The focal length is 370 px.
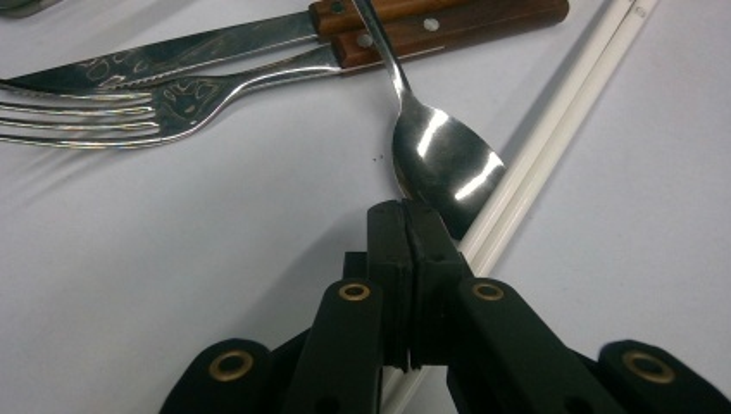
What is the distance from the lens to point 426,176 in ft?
0.341

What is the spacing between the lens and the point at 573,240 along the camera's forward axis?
11.9 cm

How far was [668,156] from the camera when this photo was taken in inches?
5.29

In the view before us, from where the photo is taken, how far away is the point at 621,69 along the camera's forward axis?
0.484 ft

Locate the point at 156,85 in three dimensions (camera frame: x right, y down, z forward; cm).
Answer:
(-7.0, -4.1, 12.5)

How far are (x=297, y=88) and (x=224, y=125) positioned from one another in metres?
0.028

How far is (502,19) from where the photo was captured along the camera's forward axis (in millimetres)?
142

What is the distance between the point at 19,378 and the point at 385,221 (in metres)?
0.100

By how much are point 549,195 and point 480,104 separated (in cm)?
4.1

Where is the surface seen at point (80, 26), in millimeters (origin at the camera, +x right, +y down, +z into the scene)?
(-104, -66, 135)

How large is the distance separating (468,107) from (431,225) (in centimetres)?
6.7

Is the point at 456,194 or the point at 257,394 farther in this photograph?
the point at 456,194

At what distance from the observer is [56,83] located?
0.399ft

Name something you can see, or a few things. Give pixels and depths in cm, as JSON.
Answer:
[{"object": "wooden-handled fork", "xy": [173, 107], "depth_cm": 12.3}, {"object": "white chopsticks", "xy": [552, 137], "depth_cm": 13.2}, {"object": "steel spoon", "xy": [443, 163], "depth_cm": 11.0}]

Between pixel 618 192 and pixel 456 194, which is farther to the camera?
pixel 618 192

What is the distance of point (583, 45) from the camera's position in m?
0.150

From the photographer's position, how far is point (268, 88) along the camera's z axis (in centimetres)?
13.1

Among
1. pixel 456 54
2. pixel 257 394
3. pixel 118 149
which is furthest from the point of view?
pixel 456 54
